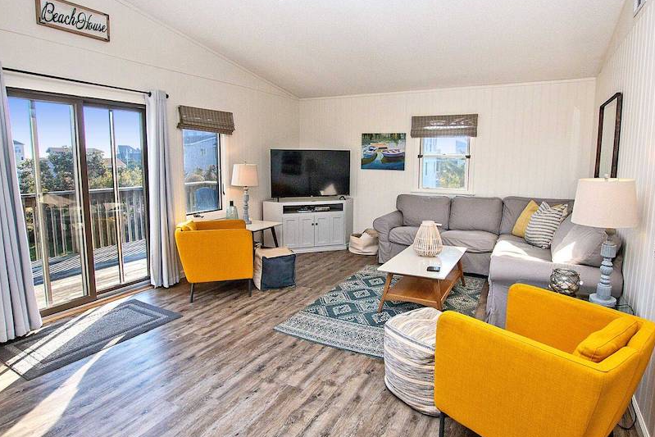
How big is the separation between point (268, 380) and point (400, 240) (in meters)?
2.82

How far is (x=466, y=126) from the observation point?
17.0 ft

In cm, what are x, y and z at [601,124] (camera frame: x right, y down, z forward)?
(288, -99, 384)

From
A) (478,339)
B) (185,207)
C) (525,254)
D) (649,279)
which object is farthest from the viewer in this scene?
(185,207)

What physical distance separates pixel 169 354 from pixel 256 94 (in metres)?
3.84

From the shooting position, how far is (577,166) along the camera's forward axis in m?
4.64

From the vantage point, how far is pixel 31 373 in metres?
2.75

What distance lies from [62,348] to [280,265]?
1.94 m

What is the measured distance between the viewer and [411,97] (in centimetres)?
561

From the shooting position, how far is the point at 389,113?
19.0 feet

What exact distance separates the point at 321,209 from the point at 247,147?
142 cm

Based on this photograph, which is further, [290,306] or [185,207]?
[185,207]

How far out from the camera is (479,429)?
1.74m

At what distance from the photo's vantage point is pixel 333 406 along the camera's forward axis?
7.62 ft

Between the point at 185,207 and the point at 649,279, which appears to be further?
the point at 185,207

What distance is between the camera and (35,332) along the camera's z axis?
3.35 metres

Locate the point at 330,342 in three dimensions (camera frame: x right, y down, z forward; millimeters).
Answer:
(33, 960, 3040)

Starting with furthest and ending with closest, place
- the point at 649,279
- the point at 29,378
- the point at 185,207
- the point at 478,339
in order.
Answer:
the point at 185,207, the point at 29,378, the point at 649,279, the point at 478,339

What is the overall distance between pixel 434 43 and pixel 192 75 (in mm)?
2820

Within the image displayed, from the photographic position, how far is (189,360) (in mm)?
2861

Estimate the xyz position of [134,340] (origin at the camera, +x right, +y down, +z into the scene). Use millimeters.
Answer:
(-1516, 961, 3173)

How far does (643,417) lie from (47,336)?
4144 millimetres

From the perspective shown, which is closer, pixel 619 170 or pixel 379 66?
pixel 619 170
